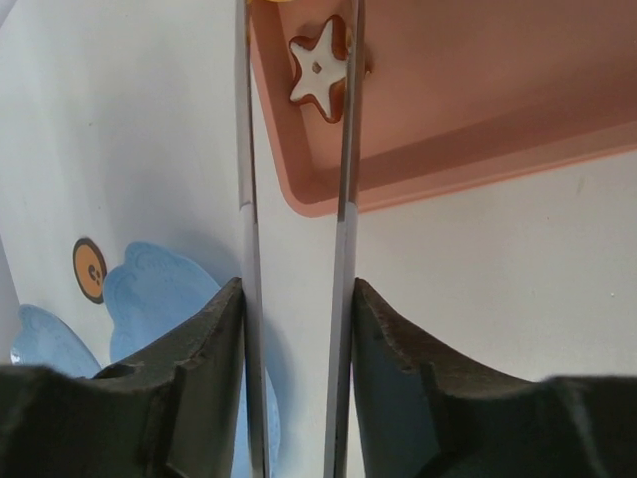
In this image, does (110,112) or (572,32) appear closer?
(572,32)

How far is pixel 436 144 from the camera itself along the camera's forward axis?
0.652ft

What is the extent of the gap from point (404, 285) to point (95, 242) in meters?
0.395

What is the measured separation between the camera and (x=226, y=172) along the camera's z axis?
12.63 inches

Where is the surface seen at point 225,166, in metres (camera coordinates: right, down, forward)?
(-0.070, -0.054, 0.320)

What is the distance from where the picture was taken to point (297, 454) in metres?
0.337

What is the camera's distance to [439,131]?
199 millimetres

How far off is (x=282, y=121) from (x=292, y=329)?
0.150 meters

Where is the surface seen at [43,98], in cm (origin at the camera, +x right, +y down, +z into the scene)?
(-33.1, -16.9, 50.3)

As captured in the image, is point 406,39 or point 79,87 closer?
point 406,39

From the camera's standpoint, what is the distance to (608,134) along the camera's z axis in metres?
0.145

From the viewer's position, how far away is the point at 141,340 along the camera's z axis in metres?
0.447

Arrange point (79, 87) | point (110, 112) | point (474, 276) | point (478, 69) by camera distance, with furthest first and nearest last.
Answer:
point (79, 87)
point (110, 112)
point (474, 276)
point (478, 69)

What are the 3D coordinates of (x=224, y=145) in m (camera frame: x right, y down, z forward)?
(-0.070, -0.069, 0.317)

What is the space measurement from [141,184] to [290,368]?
0.732ft

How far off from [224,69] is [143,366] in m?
0.269

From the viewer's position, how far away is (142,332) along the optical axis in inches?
17.38

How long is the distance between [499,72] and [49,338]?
14.05 inches

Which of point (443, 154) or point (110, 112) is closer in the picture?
point (443, 154)

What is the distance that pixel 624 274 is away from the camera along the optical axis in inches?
7.05

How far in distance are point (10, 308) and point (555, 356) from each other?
92.2 cm

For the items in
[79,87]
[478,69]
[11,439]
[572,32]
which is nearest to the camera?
[11,439]

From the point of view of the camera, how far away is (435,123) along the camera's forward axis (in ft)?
0.654
